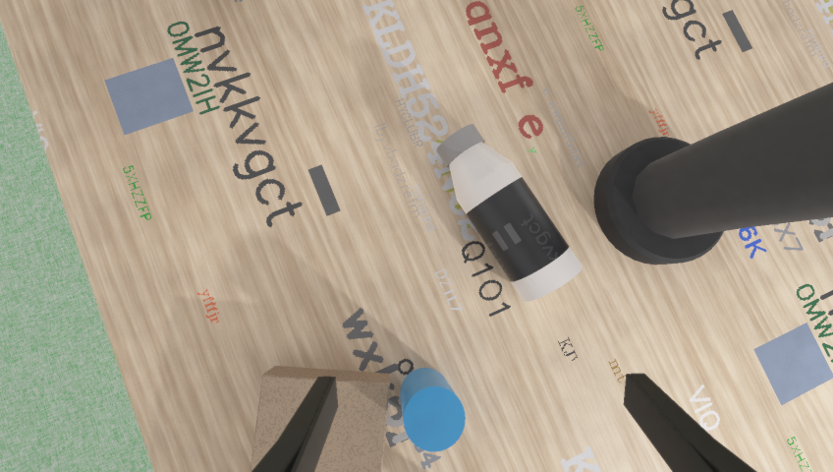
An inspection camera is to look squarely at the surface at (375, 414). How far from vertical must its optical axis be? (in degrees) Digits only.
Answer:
0
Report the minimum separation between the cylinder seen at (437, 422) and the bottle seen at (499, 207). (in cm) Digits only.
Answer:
7.1
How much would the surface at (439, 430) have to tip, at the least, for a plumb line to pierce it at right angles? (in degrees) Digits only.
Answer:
0
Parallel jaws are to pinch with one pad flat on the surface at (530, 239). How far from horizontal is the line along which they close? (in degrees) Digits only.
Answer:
81
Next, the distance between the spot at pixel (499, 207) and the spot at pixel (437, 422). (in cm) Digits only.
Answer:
12.6
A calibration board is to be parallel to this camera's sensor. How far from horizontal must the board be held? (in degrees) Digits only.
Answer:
9
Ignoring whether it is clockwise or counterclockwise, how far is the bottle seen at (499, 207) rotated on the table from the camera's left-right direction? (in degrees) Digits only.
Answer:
57
